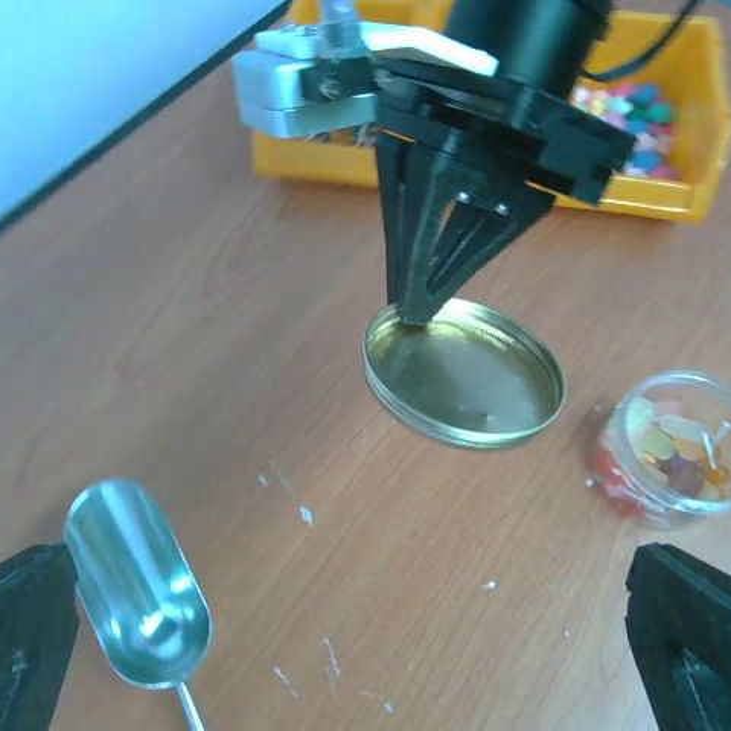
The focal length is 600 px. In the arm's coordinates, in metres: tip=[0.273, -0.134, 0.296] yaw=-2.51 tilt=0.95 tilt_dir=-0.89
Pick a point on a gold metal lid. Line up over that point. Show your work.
Gold metal lid: at (465, 375)
Going straight down, the gripper lands at: (388, 669)
Error right in the picture ~ 0.038 m
Error up in the picture ~ 0.103 m
Picture right, in the arm's axes = (cos(yaw), sin(yaw)) = (cos(-2.51), sin(-2.51)) = (-0.807, -0.590)
Picture up, in the arm's axes = (-sin(yaw), cos(yaw)) = (0.590, -0.807)
Move = error right * picture right + error up * picture up = 0.038 * (-0.807, -0.590) + 0.103 * (0.590, -0.807) = (0.030, -0.106) m
Target = tip + move = (0.273, -0.134) + (0.030, -0.106) = (0.303, -0.240) m
Length of the move = sqrt(0.030**2 + (-0.106)**2) = 0.110 m
Lined up before moving (within 0.02 m)? 0.110 >= 0.02, so no
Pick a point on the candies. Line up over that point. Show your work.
Candies: at (666, 450)
Going straight down, the gripper lands at: (388, 669)
Error right in the picture ~ 0.183 m
Error up in the picture ~ 0.125 m
Picture right, in the arm's axes = (cos(yaw), sin(yaw)) = (cos(-2.51), sin(-2.51)) = (-0.807, -0.590)
Picture up, in the arm's axes = (-sin(yaw), cos(yaw)) = (0.590, -0.807)
Move = error right * picture right + error up * picture up = 0.183 * (-0.807, -0.590) + 0.125 * (0.590, -0.807) = (-0.074, -0.209) m
Target = tip + move = (0.273, -0.134) + (-0.074, -0.209) = (0.199, -0.343) m
Length of the move = sqrt((-0.074)**2 + (-0.209)**2) = 0.222 m
Lined up before moving (within 0.02 m)? 0.222 >= 0.02, so no
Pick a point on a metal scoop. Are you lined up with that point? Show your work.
Metal scoop: at (139, 599)
Going straight down, the gripper lands at: (388, 669)
Error right in the picture ~ -0.137 m
Error up in the picture ~ 0.033 m
Picture right, in the arm's axes = (cos(yaw), sin(yaw)) = (cos(-2.51), sin(-2.51)) = (-0.807, -0.590)
Picture up, in the arm's axes = (-sin(yaw), cos(yaw)) = (0.590, -0.807)
Move = error right * picture right + error up * picture up = -0.137 * (-0.807, -0.590) + 0.033 * (0.590, -0.807) = (0.130, 0.054) m
Target = tip + move = (0.273, -0.134) + (0.130, 0.054) = (0.403, -0.080) m
Length of the move = sqrt(0.130**2 + 0.054**2) = 0.141 m
Lined up (within 0.02 m)? 0.141 >= 0.02, so no
